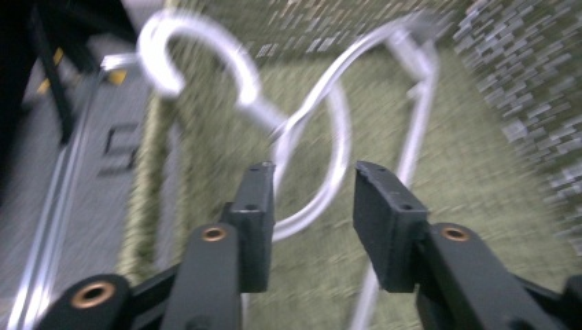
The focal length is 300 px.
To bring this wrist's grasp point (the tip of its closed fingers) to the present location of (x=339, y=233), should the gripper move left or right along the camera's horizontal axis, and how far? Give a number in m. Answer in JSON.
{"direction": "right", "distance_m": 0.025}

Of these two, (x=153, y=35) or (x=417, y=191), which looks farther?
(x=417, y=191)

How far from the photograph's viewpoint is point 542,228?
0.211 metres

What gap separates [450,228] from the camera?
2.74 inches

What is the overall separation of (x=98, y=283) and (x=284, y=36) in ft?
0.870

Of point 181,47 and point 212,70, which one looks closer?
point 181,47

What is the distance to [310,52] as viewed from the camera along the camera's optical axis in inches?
11.58

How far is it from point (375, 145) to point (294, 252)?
10.9 cm

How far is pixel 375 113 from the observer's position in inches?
10.24

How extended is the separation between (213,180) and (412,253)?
17.9 centimetres

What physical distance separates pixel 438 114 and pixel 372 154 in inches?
2.97

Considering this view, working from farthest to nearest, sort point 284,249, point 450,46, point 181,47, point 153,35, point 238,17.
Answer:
point 450,46, point 238,17, point 284,249, point 181,47, point 153,35

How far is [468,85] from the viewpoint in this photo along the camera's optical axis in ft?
0.905

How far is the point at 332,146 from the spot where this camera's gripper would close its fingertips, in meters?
0.137

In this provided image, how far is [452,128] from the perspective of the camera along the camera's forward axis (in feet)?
0.836

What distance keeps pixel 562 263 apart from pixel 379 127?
15.6 cm

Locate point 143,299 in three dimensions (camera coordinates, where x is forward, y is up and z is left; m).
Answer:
(0.061, -0.028, 0.031)

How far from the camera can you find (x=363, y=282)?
0.197 m

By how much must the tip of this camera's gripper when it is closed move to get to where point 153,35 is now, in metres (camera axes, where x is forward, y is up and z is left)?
(0.025, 0.068, 0.074)

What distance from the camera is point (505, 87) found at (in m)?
0.248

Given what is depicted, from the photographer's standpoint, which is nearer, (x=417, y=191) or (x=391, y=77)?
(x=417, y=191)

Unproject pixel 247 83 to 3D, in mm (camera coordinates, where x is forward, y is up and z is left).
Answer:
(166, 46, 24)

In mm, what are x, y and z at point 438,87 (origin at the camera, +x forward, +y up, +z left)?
(275, 72, -136)

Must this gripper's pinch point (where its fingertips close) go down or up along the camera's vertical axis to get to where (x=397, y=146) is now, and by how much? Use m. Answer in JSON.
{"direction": "up", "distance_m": 0.023}

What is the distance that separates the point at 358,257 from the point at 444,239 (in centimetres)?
14.7

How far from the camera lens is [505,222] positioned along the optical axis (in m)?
0.215

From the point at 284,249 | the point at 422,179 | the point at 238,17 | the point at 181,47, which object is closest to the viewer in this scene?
the point at 181,47
